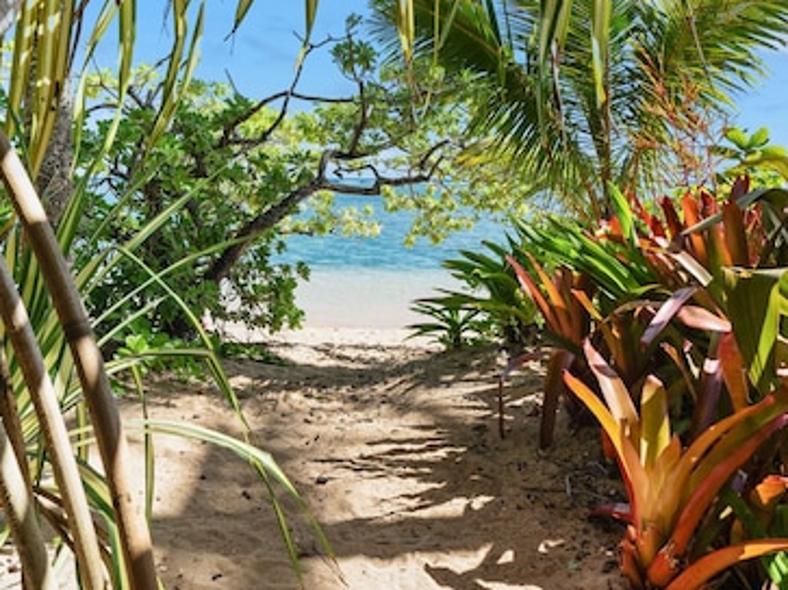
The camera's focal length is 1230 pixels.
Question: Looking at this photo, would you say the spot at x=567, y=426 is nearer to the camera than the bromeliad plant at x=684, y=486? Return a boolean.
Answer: False

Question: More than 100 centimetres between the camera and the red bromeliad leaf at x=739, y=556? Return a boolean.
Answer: True

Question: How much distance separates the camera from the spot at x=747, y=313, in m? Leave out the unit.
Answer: 2.767

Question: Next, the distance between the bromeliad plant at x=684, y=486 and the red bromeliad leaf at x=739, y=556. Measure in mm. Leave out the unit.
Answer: 201

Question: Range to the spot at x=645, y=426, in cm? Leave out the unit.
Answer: 276.4

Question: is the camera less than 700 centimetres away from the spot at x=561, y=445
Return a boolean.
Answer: True

